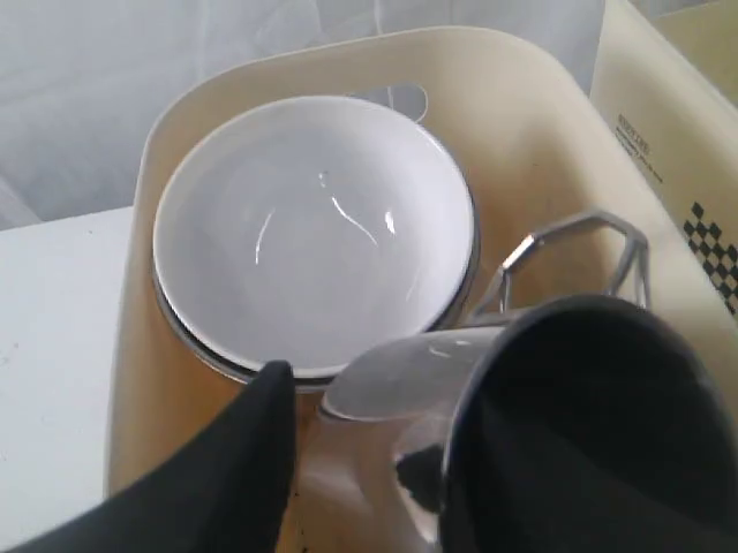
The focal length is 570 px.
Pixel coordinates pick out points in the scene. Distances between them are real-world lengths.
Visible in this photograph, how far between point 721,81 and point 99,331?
17.10 inches

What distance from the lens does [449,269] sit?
0.19 m

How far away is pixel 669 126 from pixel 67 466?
350 mm

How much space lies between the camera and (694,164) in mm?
246

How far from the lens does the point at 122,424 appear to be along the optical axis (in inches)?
6.38

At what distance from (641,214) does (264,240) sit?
0.431 feet

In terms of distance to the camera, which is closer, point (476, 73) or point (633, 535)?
point (633, 535)

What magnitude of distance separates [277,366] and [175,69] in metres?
0.36

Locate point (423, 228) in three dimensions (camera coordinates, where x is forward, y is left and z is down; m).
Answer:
(0.203, -0.020, -0.008)

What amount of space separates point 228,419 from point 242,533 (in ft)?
0.06

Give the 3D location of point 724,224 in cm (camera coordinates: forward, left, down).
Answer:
(23.8, -14.9, -1.1)

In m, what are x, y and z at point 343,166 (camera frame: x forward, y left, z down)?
(0.219, 0.009, -0.033)

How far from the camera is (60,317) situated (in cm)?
36.4

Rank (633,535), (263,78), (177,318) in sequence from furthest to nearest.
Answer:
(263,78) → (177,318) → (633,535)

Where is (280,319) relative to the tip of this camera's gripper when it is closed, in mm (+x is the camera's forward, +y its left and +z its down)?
(70, 30, -9)

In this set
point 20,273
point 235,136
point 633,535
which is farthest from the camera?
point 20,273

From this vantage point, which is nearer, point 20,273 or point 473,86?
point 473,86

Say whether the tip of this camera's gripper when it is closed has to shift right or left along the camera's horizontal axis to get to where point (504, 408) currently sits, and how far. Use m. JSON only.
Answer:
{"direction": "right", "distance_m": 0.021}

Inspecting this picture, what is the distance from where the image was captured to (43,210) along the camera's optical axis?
0.49 m

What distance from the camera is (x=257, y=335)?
0.18 metres

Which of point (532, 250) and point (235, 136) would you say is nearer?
point (235, 136)

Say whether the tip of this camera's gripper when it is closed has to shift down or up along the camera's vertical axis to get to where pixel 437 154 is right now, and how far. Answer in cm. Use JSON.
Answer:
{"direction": "up", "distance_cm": 6.7}

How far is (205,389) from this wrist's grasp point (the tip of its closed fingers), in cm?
11.6

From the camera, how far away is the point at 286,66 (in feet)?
0.85

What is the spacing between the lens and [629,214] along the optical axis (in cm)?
19.9

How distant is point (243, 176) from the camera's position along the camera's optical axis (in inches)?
8.42

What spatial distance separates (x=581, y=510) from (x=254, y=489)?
46 mm
